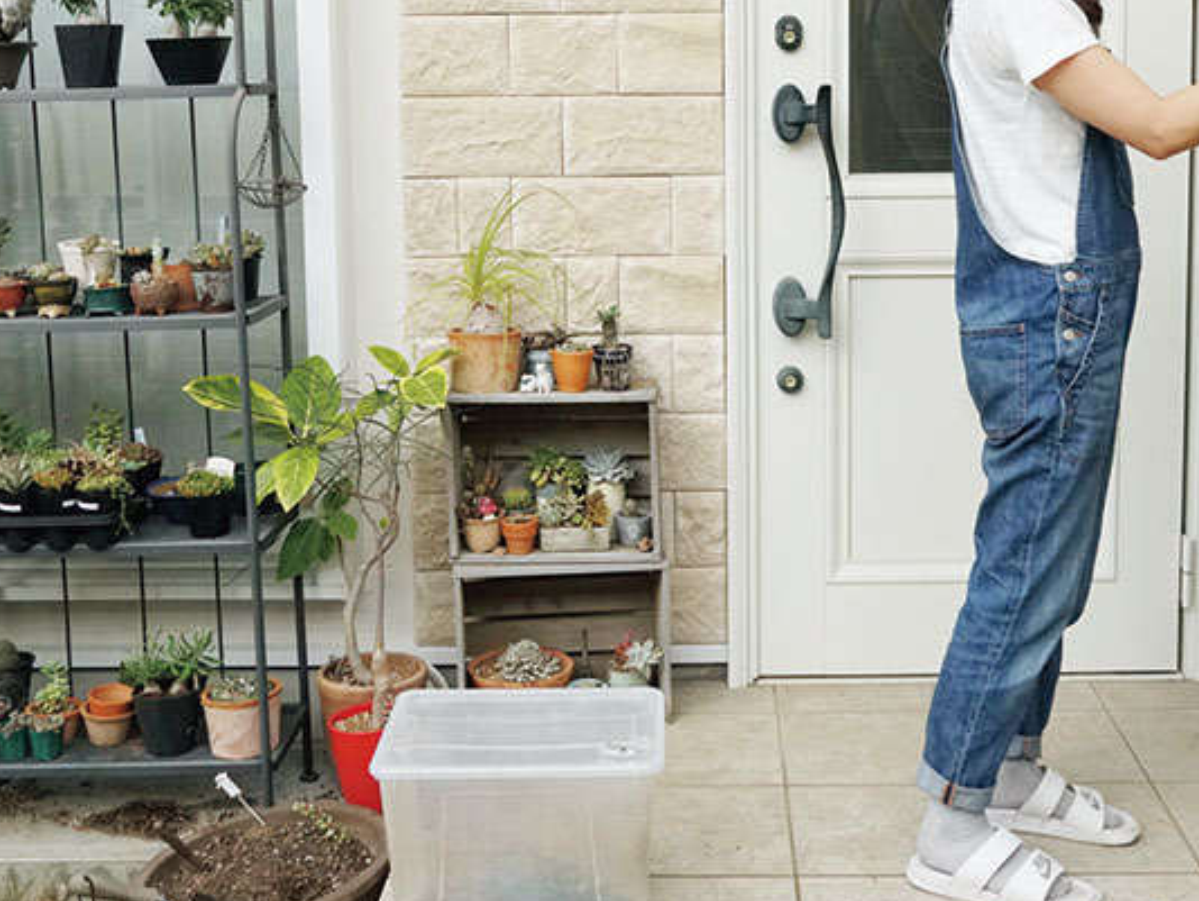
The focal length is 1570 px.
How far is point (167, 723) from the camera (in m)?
2.781
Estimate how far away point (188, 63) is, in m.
2.752
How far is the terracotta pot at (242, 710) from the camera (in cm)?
279.3
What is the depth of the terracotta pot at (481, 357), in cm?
301.8
